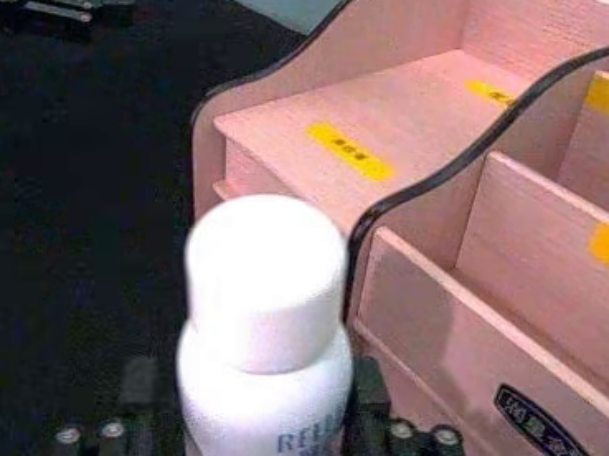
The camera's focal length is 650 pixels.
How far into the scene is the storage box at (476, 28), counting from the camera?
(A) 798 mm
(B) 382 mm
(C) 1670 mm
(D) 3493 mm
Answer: B
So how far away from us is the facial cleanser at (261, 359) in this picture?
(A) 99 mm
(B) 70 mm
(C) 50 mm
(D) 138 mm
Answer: D
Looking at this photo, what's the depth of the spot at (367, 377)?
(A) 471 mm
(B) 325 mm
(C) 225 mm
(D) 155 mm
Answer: D
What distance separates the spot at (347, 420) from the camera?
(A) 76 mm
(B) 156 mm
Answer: B
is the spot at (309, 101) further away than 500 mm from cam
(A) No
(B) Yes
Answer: A
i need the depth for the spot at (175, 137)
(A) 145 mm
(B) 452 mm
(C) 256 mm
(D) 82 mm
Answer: B
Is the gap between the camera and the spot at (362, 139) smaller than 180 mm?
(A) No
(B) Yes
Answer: A
